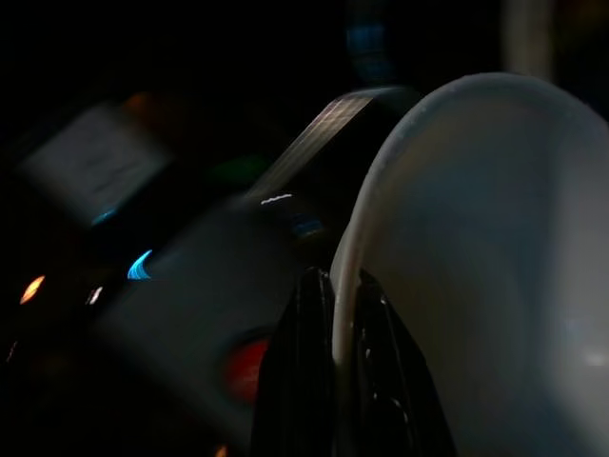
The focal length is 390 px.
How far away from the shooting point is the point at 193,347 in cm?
20.8

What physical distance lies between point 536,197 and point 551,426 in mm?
85

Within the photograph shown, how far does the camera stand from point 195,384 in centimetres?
21.2

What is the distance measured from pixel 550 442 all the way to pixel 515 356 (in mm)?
31

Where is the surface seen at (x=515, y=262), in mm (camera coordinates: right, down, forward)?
(80, 15, 149)

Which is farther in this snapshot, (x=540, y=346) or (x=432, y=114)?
(x=540, y=346)

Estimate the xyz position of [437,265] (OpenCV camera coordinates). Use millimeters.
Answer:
(45, 15, 135)

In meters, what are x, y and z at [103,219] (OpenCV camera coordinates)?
(-0.180, -0.004, 0.338)

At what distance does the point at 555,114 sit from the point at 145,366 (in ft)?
0.750

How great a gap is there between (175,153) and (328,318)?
12.70 inches

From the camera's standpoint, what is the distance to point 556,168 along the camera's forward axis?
0.139 metres

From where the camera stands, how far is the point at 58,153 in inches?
13.19

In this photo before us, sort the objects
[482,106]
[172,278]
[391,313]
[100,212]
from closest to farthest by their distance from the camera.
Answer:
[391,313] < [482,106] < [172,278] < [100,212]

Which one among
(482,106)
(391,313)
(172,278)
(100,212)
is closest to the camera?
(391,313)

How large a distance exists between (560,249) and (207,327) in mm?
170

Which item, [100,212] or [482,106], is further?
[100,212]

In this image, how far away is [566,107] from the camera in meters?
0.125

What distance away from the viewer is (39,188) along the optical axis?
1.077ft

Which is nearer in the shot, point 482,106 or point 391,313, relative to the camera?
point 391,313

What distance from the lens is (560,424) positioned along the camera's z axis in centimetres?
14.3

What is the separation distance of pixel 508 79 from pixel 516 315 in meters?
0.090

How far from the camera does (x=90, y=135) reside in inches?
13.55

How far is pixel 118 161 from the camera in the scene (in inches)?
13.67
